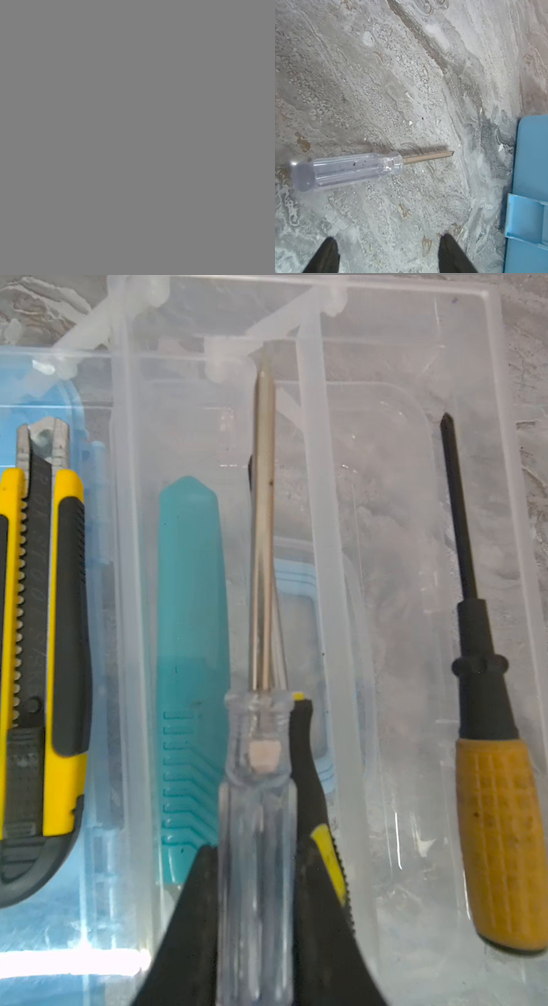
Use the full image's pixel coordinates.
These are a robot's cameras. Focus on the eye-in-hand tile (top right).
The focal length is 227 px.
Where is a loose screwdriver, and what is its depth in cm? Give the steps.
Location: (344, 171)
Edges: (370, 153), (374, 178)
Size in the image = √((374 − 370)² + (178 − 153)²) = 25 px
Real size ≈ 1.7 cm
Depth = focal length × real size ÷ size in the image = 227 × 1.7 ÷ 25 = 15.4 cm
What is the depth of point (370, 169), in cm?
15.5
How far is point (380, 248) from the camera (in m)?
0.169
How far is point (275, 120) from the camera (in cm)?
12.6
